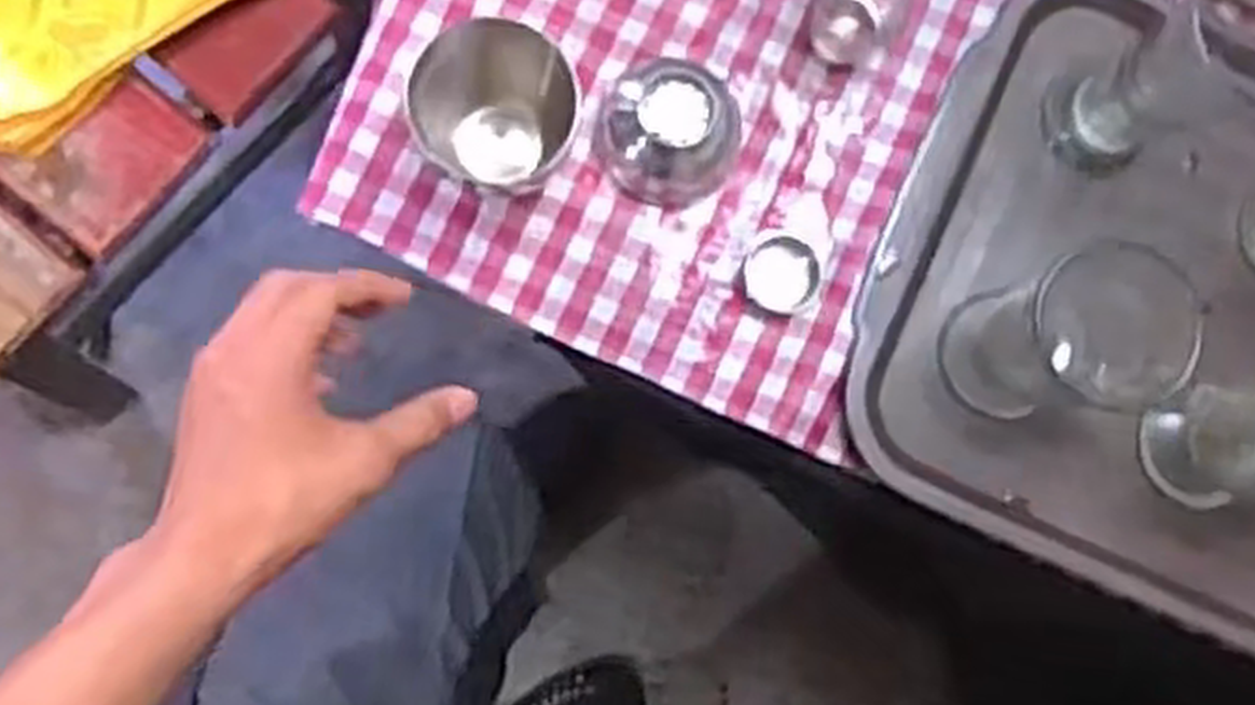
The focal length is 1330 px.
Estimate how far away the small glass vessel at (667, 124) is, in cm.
67.4
